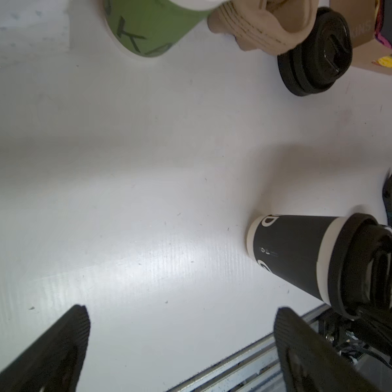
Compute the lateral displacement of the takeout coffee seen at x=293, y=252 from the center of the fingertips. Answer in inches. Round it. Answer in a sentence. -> The lateral offset of the takeout coffee seen at x=293, y=252 from the gripper fingertips is 4 inches to the right.
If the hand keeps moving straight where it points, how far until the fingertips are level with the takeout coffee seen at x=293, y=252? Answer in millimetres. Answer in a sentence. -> The forward offset of the takeout coffee seen at x=293, y=252 from the gripper's fingertips along the approach axis is 108 millimetres.
